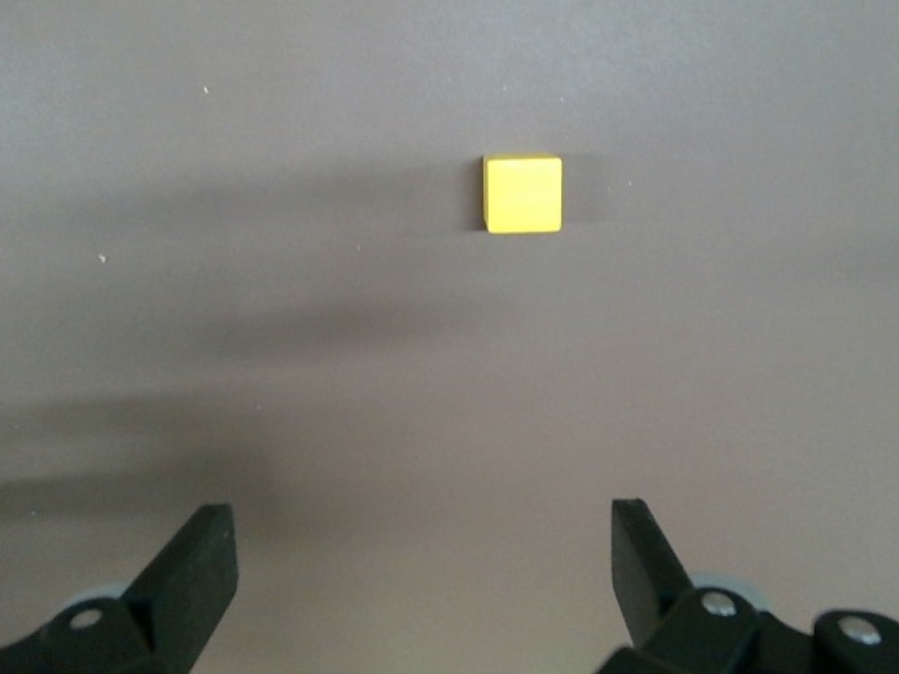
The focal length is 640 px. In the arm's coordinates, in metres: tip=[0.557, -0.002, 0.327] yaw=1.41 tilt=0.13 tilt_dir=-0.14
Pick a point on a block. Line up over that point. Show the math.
Block: pixel (525, 194)
Going straight down, the gripper lands at: (445, 249)
Gap right in the image: about 0.054 m
Gap up in the image: about 0.046 m
Image right, in the arm's axes = (cos(yaw), sin(yaw)) = (cos(1.41), sin(1.41)) = (0.160, 0.987)
Image up, in the arm's axes = (-sin(yaw), cos(yaw)) = (-0.987, 0.160)
Move = gap right * image right + gap up * image up = 0.054 * (0.160, 0.987) + 0.046 * (-0.987, 0.160) = (-0.037, 0.061) m
Goal = tip + move = (0.557, -0.002) + (-0.037, 0.061) = (0.520, 0.059) m
Distance to move = sqrt((-0.037)^2 + 0.061^2) = 0.071 m
Lined up already (within 0.02 m)? 0.071 >= 0.02, so no
